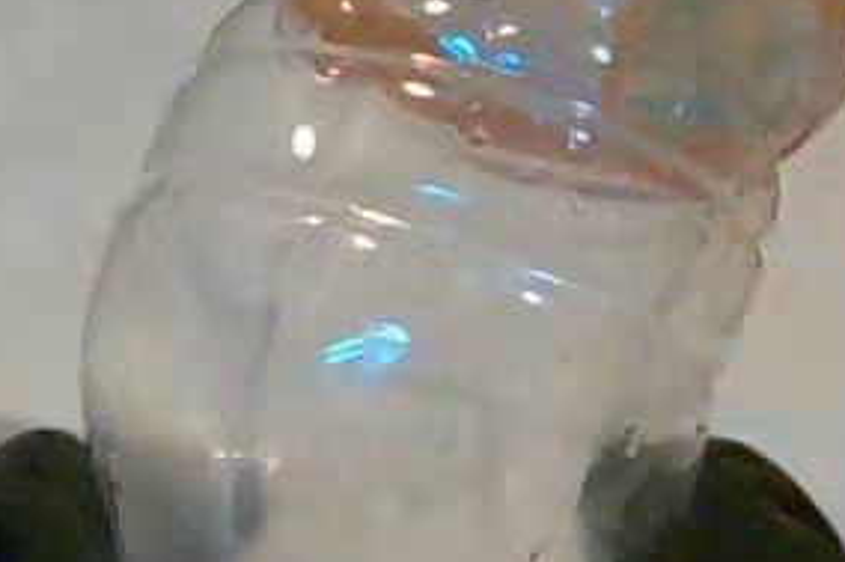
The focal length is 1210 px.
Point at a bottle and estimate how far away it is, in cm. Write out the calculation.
Location: (429, 269)
Opposite edges: (126, 215), (697, 445)
Size in the image = √((697 - 126)² + (445 - 215)²) = 616 px
Real size ≈ 4.6 cm
Depth = focal length · real size / size in the image = 1210 · 4.6 / 616 = 9.0 cm
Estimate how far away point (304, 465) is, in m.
0.09
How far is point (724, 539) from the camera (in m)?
0.08
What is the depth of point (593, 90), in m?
0.08
